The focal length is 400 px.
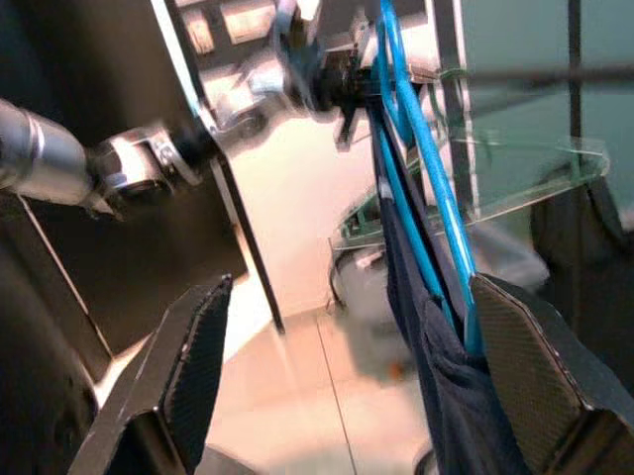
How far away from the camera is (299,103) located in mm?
395

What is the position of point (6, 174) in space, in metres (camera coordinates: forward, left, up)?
(0.312, 0.247, 0.047)

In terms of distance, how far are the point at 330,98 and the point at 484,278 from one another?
30.0 cm

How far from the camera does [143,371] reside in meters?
0.072

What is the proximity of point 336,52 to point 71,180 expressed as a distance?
0.265m

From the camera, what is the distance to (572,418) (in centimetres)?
6.6

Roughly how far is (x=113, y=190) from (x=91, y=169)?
0.088 ft

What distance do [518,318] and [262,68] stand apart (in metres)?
0.375

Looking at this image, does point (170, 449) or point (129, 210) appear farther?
point (129, 210)

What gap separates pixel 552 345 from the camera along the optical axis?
0.244ft

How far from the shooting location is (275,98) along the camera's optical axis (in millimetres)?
397

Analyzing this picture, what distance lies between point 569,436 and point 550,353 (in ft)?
0.045

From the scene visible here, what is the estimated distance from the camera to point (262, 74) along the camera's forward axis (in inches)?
15.47

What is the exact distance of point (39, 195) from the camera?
1.149 feet

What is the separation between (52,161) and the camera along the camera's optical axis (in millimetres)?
338

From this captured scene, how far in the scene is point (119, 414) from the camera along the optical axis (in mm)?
66

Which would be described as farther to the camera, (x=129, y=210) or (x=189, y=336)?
(x=129, y=210)

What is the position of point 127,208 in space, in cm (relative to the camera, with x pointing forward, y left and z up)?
(40.1, 19.4, 2.6)

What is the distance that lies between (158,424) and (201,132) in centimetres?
36.5

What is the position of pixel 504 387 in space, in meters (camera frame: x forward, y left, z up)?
(0.091, -0.042, -0.035)

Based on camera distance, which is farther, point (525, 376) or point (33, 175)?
point (33, 175)
